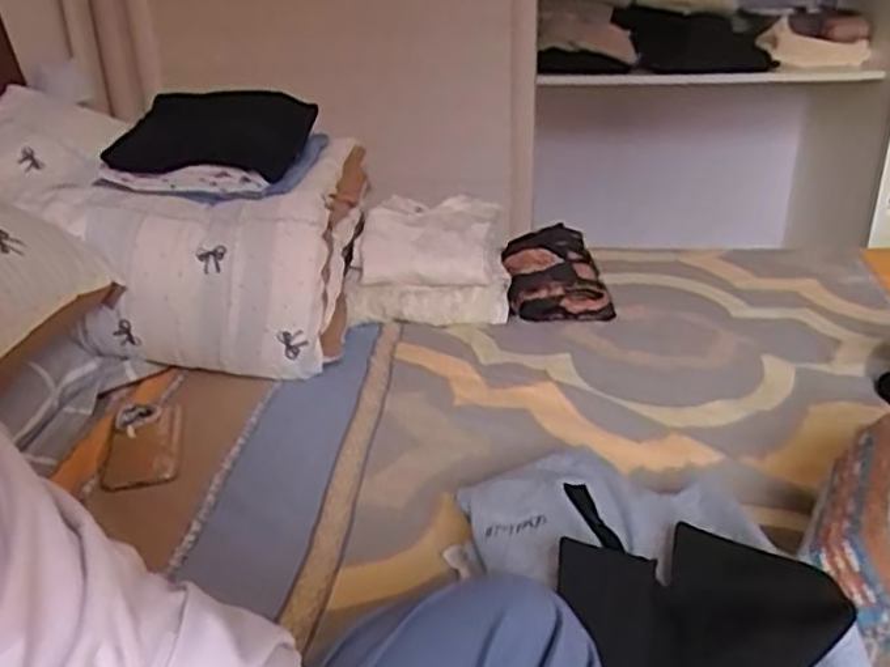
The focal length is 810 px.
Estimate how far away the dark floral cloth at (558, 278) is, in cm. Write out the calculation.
Opposite edges: (507, 298), (612, 298)
Real size ≈ 15.8 cm
Size in pixels = 612 - 507 = 105 px
Distance from the camera = focal length · real size / size in pixels = 810 · 15.8 / 105 = 121.9 cm
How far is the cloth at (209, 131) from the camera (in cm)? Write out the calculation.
Opposite edges: (101, 158), (318, 108)
Real size ≈ 32.0 cm
Size in pixels = √((318 - 101)² + (158 - 108)²) = 223 px
Distance from the camera = focal length · real size / size in pixels = 810 · 32.0 / 223 = 116.2 cm
